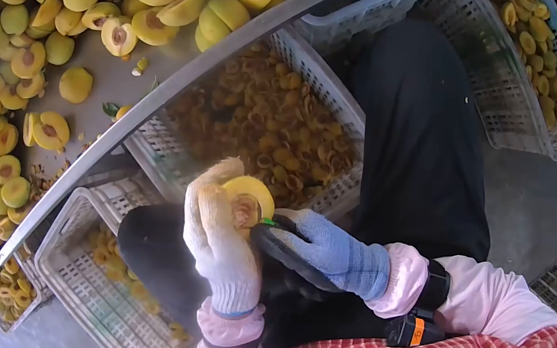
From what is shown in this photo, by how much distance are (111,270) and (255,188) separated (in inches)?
29.36

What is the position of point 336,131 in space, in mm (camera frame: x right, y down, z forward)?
(137, -101, 674)

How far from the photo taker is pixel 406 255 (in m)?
0.269

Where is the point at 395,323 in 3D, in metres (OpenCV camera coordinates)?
(0.124, 0.141, 0.248)

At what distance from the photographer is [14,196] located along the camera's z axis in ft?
1.110

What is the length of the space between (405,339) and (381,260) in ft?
0.273

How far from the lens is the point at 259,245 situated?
0.812 ft

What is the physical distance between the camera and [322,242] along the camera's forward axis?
0.822 ft

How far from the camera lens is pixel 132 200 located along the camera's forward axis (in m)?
0.634

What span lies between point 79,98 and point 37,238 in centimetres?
60.9

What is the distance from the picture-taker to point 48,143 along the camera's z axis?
0.339m

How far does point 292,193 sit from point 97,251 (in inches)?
23.85

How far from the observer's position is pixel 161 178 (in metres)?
0.505

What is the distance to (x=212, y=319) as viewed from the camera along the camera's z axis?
0.265 metres

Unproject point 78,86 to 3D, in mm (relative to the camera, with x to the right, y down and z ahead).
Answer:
(-281, -140, 340)

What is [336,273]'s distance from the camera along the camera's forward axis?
242 millimetres

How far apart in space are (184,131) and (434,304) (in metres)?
0.653

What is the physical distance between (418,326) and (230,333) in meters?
0.191
